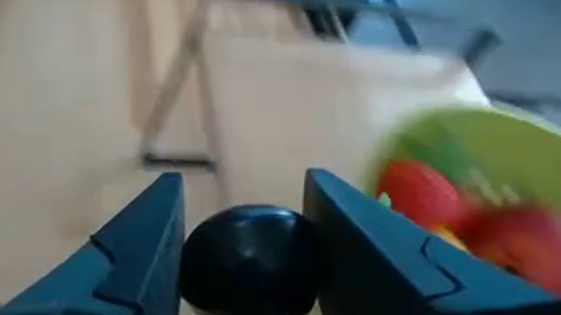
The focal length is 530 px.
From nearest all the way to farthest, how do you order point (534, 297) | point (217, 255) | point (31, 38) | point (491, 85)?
point (534, 297), point (217, 255), point (31, 38), point (491, 85)

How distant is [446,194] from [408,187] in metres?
0.014

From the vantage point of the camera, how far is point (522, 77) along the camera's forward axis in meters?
2.359

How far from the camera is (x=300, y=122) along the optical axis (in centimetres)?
29.0

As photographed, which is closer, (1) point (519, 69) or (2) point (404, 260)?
(2) point (404, 260)

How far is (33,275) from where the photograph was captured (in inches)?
12.92

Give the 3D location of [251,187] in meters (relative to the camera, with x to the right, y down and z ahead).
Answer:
(-0.015, 0.014, 0.255)

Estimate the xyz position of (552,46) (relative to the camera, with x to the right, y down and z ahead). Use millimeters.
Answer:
(1242, -521, 2607)

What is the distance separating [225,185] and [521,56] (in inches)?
98.12

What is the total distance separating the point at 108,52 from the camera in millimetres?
452

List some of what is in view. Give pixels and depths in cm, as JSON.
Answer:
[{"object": "dark round fruit", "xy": [249, 263], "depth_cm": 9.1}]

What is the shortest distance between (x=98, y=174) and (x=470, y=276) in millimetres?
352

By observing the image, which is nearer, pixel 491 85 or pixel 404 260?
pixel 404 260

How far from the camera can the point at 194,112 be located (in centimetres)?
45.4

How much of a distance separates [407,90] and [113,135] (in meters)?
0.222

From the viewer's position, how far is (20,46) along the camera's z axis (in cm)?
41.9

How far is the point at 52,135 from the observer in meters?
0.387

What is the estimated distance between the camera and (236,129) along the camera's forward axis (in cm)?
27.0
